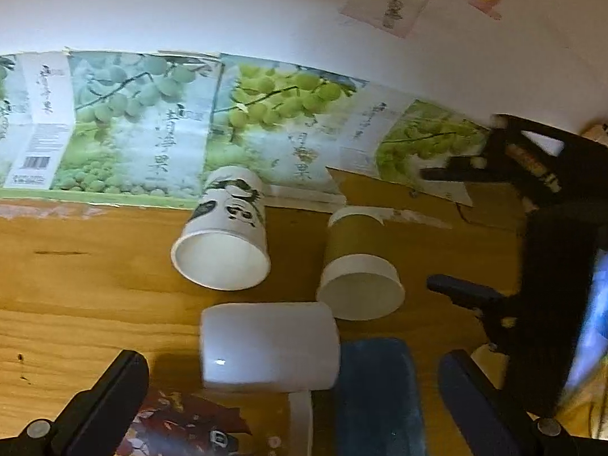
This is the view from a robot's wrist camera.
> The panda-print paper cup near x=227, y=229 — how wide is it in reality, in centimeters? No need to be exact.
About 6 cm, judging by the image.
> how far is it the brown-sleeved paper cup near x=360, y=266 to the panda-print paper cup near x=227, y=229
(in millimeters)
Best guess: 103 mm.
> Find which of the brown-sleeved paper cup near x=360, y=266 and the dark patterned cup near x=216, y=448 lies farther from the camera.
The brown-sleeved paper cup, it's more distant.
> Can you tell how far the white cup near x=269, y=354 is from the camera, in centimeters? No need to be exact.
I'd say 22 cm.
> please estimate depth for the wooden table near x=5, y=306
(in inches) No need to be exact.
8 in or so.
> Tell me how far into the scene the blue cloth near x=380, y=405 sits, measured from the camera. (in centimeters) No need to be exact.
The depth is 22 cm.
